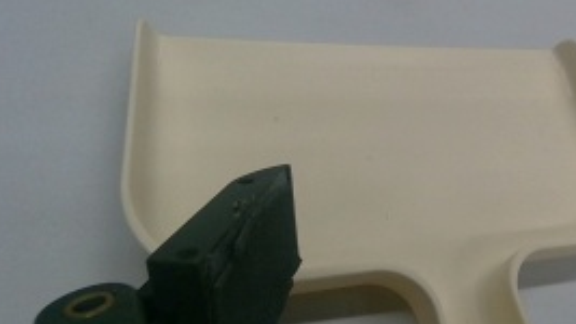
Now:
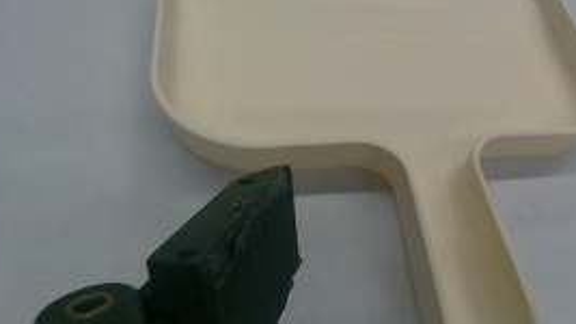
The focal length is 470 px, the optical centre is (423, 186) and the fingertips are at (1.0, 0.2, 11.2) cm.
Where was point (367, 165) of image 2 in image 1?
[383, 284]
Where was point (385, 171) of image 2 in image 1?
[404, 292]
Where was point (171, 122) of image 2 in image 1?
[144, 248]
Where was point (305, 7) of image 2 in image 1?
[304, 71]
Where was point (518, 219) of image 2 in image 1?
out of view
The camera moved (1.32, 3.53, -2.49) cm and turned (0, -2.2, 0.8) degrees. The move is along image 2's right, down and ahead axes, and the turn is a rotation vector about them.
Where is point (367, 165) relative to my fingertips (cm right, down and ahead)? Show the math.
Same point in image 1: (383, 284)
Lens distortion: small
With the camera's turn undone = (383, 284) rotated by (0, 2.2, -0.8) degrees = (402, 284)
Parallax in y = 284 - 165 = 119 px
Pixels from centre = 284 - 186 = 98 px
Depth = (focal length * move down - pixels from centre * move ahead) / parallax = (470 * 3.53 - 98 * (-2.49)) / 119 = (1659.1 - (-244.02)) / 119 = 1903.12 / 119 = 16.0 cm
Right of the camera = (x - centre x) * depth / focal length = (367 - 423) * 16.0 / 470 = -1.9 cm
Down from the camera = (y - centre y) * depth / focal length = (165 - 186) * 16.0 / 470 = -0.7 cm
Offset = (right, down, depth) - fingertips = (-1.9, -0.7, 16.0) - (1.0, 0.2, 11.2) = (-2.9, -0.9, 4.8) cm
Between the fingers? no
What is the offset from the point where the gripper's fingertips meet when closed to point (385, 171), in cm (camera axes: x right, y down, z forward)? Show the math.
Same point in image 1: (404, 292)
Lens distortion: small
With the camera's turn undone = (404, 292) rotated by (0, 2.2, -0.8) degrees = (424, 292)
Parallax in y = 292 - 171 = 121 px
Pixels from centre = 292 - 186 = 106 px
Depth = (focal length * move down - pixels from centre * move ahead) / parallax = (470 * 3.53 - 106 * (-2.49)) / 121 = (1659.1 - (-263.94)) / 121 = 1923.04 / 121 = 15.9 cm
Right of the camera = (x - centre x) * depth / focal length = (385 - 423) * 15.9 / 470 = -1.3 cm
Down from the camera = (y - centre y) * depth / focal length = (171 - 186) * 15.9 / 470 = -0.5 cm
Offset = (right, down, depth) - fingertips = (-1.3, -0.5, 15.9) - (1.0, 0.2, 11.2) = (-2.3, -0.7, 4.7) cm
Between the fingers? no
